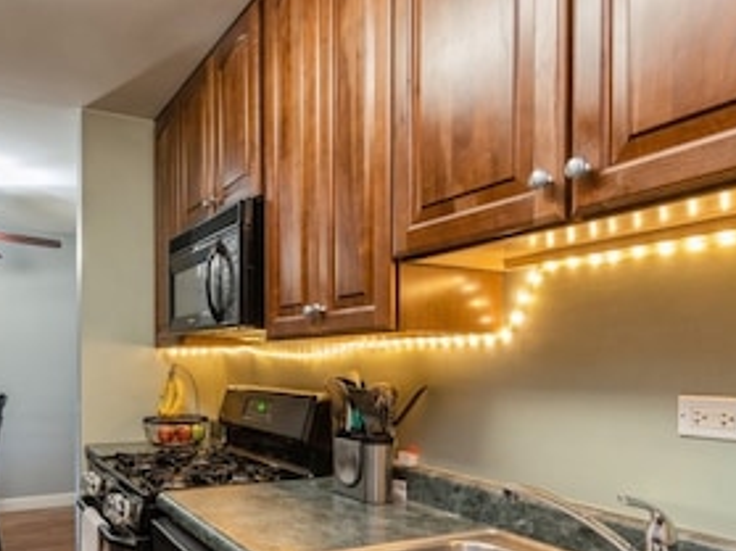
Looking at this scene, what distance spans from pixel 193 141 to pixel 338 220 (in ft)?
3.85

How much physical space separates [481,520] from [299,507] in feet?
1.48

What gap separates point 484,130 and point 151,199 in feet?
7.17

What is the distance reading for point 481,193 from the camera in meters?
1.29

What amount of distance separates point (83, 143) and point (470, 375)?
2.15 meters

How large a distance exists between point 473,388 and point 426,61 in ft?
2.60

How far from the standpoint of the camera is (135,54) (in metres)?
2.45

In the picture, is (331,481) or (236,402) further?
(236,402)

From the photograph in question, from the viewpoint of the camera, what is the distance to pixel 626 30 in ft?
3.56

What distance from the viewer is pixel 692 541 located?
121cm

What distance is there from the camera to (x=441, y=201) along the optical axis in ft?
4.51

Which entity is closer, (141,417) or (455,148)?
(455,148)

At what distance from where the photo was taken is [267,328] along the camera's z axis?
1.96 m

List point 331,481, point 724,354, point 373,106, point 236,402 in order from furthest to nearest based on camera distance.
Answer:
1. point 236,402
2. point 331,481
3. point 373,106
4. point 724,354

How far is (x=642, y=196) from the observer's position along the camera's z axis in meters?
1.04

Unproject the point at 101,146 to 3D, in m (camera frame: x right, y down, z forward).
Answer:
(-1.26, -0.59, 2.99)

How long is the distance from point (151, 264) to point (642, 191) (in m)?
2.46

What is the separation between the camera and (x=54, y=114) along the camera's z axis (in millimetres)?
2930

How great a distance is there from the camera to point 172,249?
2548 millimetres

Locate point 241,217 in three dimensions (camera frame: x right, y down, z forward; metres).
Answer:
(-0.41, -0.17, 2.02)

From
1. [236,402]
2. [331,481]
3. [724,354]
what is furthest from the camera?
[236,402]

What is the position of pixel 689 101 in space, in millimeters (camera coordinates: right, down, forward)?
(410, -218, 998)

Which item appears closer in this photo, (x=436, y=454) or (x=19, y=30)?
(x=436, y=454)
